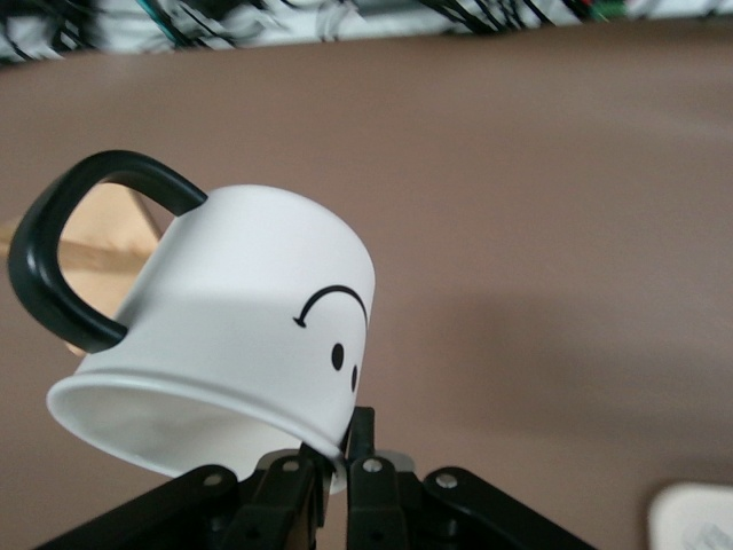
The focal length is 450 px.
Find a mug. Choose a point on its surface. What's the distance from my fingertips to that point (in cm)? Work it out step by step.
Where the fingertips would meet: pixel (342, 447), depth: about 16.4 cm
Mug: pixel (225, 363), depth: about 11.2 cm
Ahead = object depth - fingertip depth = 11.2 - 16.4 = -5.2 cm
Right of the fingertips: about -2.6 cm
Down from the fingertips: about -4.1 cm
Straight-line distance = sqrt(ahead^2 + right^2 + down^2) = sqrt((-5.2)^2 + (-2.6)^2 + (-4.1)^2) = 7.1 cm
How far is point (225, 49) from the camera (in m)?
0.52
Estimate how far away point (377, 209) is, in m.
0.46
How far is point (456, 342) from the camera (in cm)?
42.9
